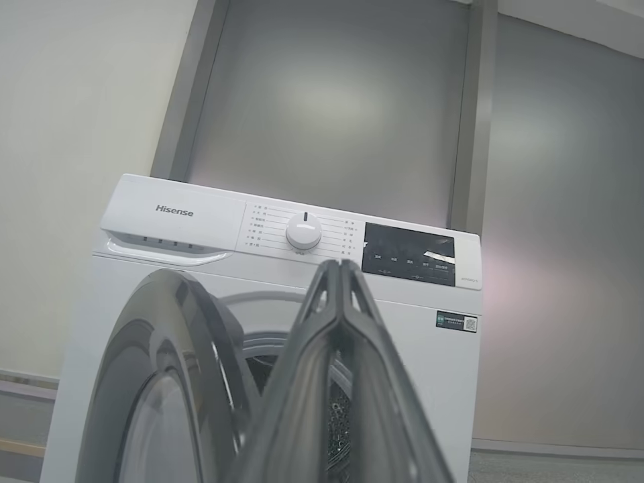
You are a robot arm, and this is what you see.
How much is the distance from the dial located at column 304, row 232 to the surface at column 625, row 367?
186 cm.

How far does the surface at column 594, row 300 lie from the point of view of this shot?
146 cm.

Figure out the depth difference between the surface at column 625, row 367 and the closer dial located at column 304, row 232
94 cm.

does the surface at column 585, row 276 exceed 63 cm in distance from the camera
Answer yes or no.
Yes.

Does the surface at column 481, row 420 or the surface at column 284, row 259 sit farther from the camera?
The surface at column 481, row 420.

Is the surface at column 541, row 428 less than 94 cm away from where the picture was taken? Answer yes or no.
No.

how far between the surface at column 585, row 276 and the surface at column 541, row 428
74 cm.

